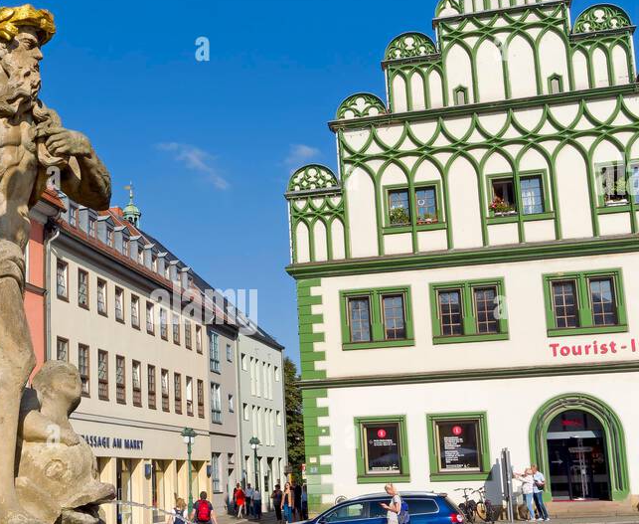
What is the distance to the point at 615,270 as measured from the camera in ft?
98.0

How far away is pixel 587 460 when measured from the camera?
28.9m

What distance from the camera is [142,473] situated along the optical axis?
122 feet

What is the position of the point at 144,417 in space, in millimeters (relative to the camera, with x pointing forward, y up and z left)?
(38207, -6792, 7662)

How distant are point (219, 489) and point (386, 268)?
23587 millimetres

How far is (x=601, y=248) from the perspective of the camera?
2993 cm

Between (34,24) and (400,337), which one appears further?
(400,337)

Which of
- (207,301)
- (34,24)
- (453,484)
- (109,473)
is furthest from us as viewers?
(207,301)

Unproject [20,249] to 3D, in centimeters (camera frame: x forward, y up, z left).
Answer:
(487, 8, 167)

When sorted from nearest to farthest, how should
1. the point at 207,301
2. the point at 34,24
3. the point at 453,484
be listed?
the point at 34,24, the point at 453,484, the point at 207,301

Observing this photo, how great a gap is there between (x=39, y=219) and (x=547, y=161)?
57.0 ft

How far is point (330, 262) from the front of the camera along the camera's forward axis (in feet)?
101

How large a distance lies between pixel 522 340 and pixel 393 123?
849cm

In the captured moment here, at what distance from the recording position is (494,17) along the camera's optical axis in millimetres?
31850

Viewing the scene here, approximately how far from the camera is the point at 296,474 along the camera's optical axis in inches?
2636

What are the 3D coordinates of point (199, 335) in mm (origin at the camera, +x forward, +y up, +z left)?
(48649, -4037, 6619)

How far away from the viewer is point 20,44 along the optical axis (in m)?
5.08

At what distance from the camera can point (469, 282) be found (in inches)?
1188

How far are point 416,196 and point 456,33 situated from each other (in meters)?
5.69

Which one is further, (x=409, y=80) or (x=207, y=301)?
(x=207, y=301)

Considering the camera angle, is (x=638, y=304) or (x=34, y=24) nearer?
(x=34, y=24)

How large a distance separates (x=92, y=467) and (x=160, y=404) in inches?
1445

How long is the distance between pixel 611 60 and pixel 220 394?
2868cm
